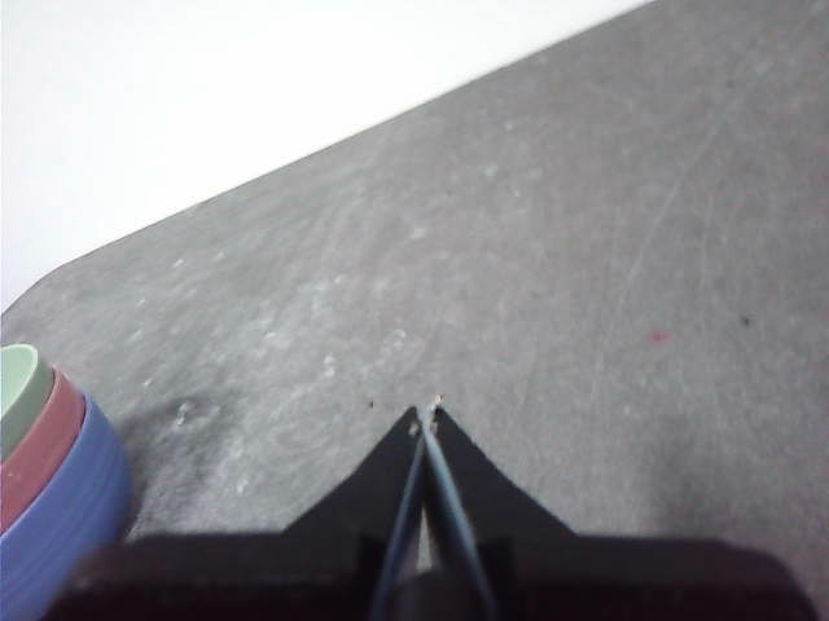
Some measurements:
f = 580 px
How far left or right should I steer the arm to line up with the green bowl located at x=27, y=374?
0.201 m left
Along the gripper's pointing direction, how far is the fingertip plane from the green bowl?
0.151 m
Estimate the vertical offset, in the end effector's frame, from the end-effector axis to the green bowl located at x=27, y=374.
0.067 m down
